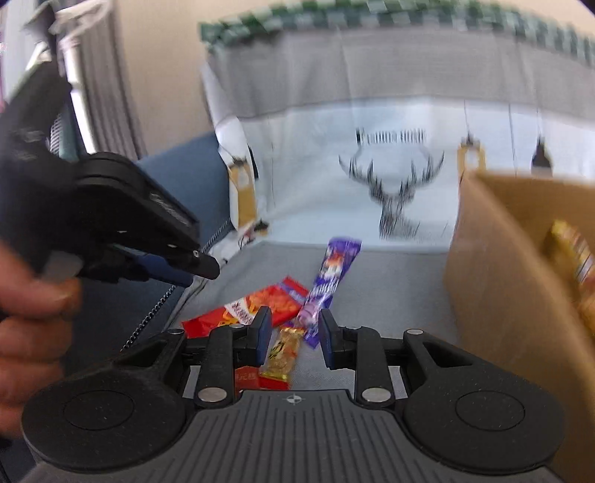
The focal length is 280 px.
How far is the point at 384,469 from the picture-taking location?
3.5cm

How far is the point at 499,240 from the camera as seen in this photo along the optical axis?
0.15 metres

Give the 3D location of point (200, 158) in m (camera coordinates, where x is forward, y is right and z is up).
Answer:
(0.402, -0.149, 0.143)

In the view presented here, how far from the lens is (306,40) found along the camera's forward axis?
42.1 centimetres

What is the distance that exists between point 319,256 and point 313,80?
0.33 metres

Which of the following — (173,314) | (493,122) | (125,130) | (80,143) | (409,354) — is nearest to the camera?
(409,354)

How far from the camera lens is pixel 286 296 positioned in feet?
0.99

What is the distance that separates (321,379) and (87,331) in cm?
20.5

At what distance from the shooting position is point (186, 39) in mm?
591

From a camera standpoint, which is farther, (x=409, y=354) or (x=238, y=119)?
(x=238, y=119)

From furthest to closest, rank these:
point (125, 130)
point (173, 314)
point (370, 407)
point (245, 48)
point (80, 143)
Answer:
point (125, 130) > point (80, 143) > point (245, 48) > point (173, 314) > point (370, 407)

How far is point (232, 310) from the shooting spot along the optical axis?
0.28m

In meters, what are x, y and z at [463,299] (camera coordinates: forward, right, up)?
(0.226, 0.160, -0.047)

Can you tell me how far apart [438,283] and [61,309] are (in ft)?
1.12

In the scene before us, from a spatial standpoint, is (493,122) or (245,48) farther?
(245,48)

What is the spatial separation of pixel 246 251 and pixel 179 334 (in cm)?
33.1

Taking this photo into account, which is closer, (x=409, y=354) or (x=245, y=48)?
(x=409, y=354)

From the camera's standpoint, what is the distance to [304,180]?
1.608 ft

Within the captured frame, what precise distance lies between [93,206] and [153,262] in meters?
0.11

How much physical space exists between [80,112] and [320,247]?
65.5 centimetres

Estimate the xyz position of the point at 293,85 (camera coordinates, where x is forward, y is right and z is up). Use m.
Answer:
(0.455, -0.004, 0.308)

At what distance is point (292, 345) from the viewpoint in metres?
0.24

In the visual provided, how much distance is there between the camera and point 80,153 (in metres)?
0.53
